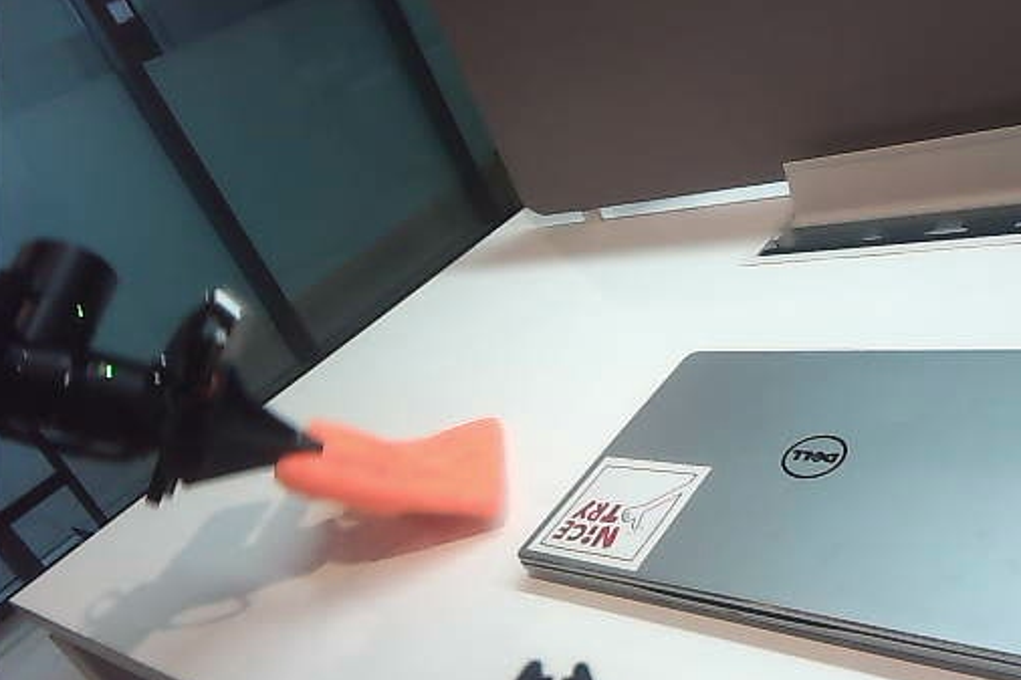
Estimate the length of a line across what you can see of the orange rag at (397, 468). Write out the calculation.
Physical size ≈ 15.6 cm
Edge pixels: (275, 468), (503, 468)
Apparent size = 503 - 275 = 228 px
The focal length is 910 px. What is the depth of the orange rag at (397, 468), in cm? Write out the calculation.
Distance from the camera = focal length · physical size / apparent size = 910 · 15.6 / 228 = 62.3 cm
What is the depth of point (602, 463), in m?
0.631
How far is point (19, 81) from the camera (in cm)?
252.6
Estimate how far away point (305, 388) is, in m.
1.046
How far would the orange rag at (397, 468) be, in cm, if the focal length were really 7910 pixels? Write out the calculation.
Distance from the camera = focal length · physical size / apparent size = 7910 · 15.6 / 228 = 541.2 cm
